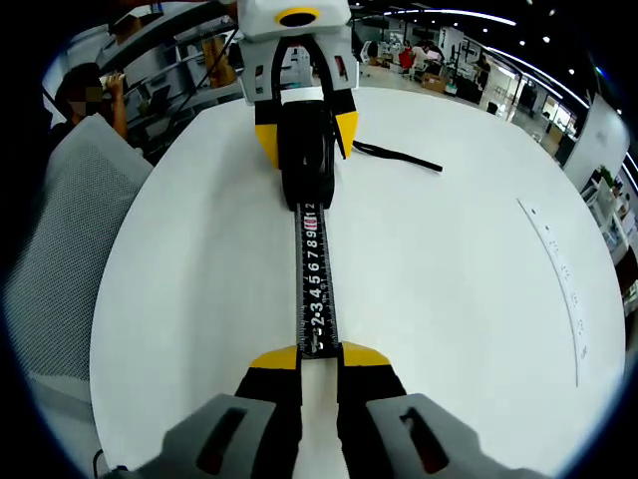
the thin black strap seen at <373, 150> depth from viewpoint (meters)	0.238
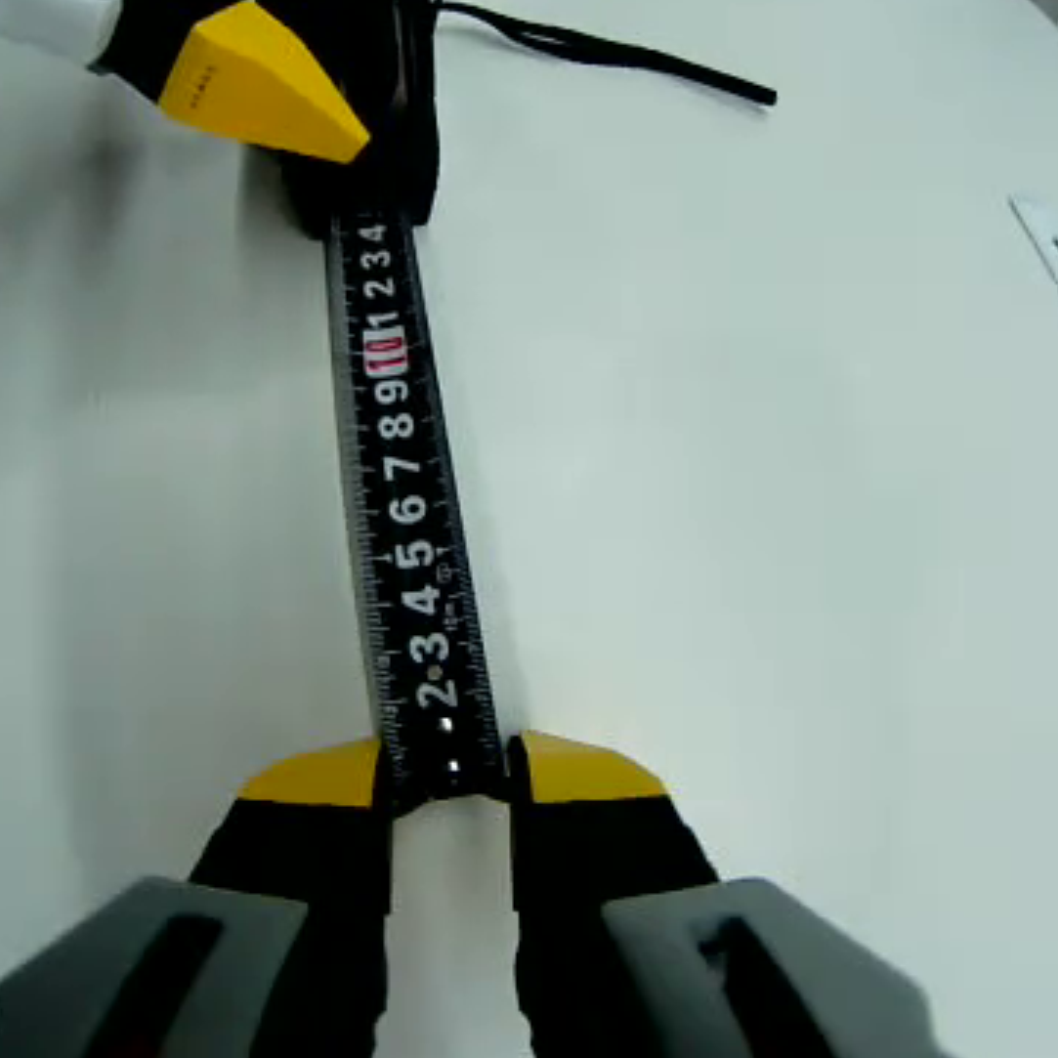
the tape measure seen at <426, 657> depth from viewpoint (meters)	0.115
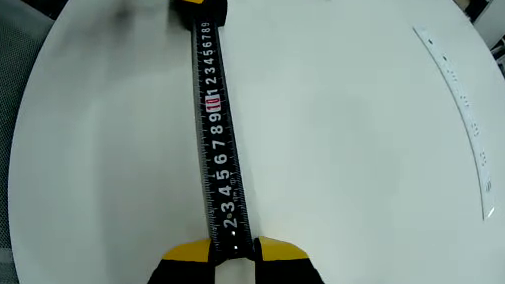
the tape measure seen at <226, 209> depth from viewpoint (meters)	0.114
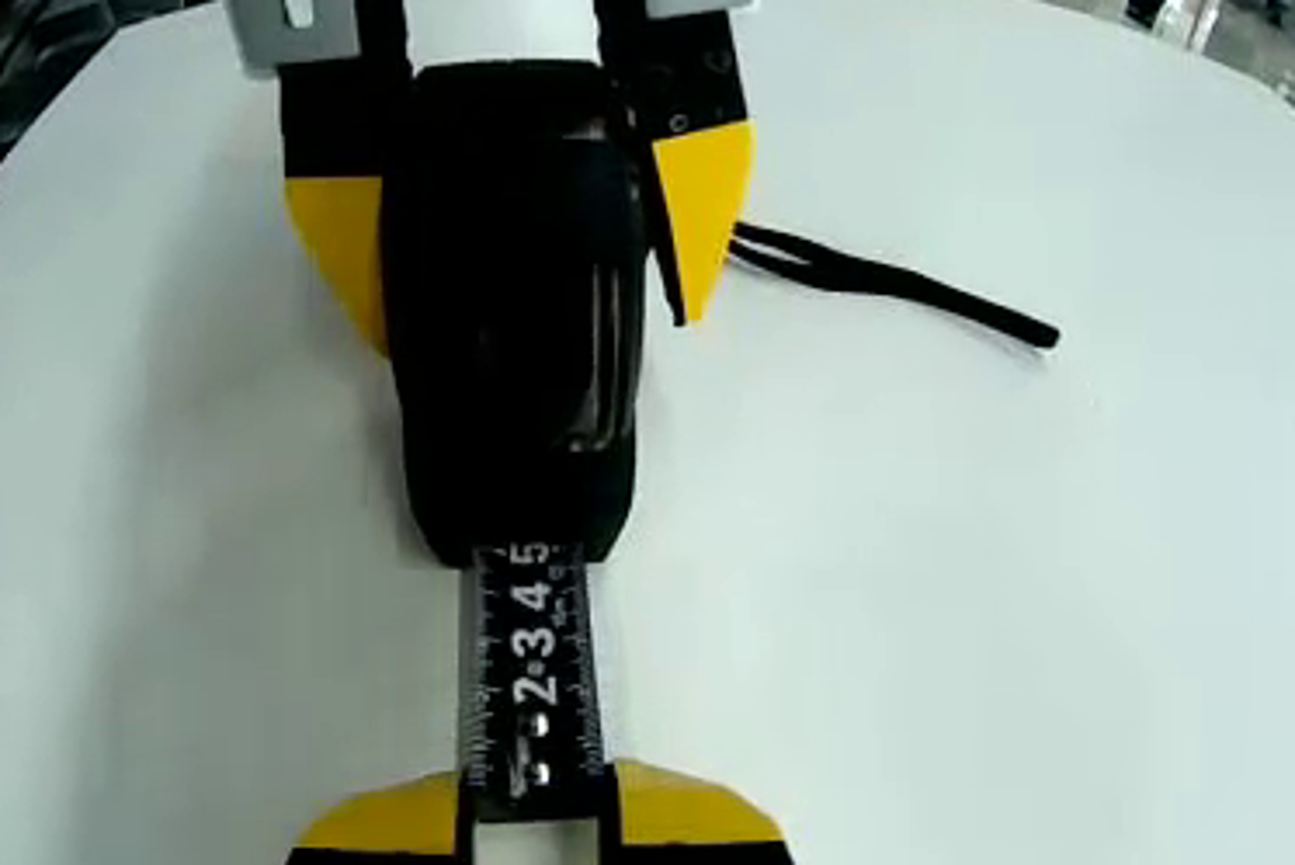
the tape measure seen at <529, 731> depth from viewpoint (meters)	0.120
